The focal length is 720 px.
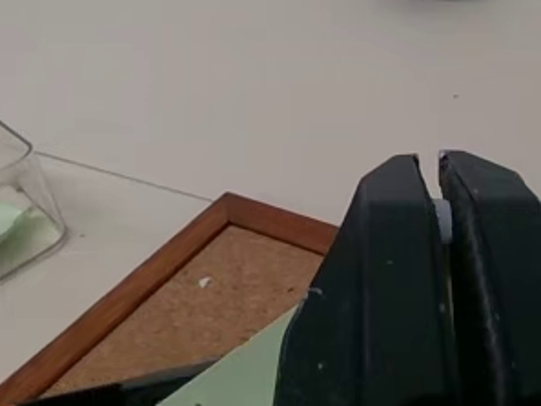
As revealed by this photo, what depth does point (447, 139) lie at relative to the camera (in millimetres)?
380

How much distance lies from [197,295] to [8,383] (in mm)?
78

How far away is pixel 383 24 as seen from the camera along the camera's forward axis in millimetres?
519

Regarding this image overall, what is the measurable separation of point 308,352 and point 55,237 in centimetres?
34.2

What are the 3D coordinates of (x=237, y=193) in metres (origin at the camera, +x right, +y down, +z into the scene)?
(-0.016, -0.005, 0.369)

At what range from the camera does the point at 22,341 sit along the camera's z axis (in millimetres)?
330

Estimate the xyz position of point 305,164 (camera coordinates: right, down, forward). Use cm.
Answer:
(1.9, -2.1, 39.1)

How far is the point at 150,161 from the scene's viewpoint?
0.43 metres

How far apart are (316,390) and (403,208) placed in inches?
0.89

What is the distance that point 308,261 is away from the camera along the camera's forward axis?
32.0cm

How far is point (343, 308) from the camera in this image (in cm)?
6.7

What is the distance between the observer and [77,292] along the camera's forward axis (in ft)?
1.14

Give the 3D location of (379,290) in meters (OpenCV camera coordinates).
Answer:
(0.010, 0.008, 0.066)

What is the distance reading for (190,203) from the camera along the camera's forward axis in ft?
1.26

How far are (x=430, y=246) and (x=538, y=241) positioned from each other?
0.037 feet

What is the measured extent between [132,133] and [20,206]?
102 mm

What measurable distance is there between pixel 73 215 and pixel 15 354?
0.10 m

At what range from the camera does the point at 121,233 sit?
0.38 metres
